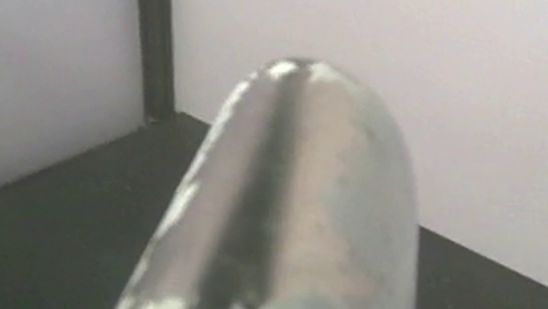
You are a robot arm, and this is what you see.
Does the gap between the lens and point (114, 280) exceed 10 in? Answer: yes
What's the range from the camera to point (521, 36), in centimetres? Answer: That's 55.5 cm.
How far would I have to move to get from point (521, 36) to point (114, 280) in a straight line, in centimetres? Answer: Best guess: 37.8 cm.
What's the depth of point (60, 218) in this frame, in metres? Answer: It's about 0.636 m away.
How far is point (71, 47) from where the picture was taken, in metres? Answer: Point (71, 47) sits about 0.766 m away.
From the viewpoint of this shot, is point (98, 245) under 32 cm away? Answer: no
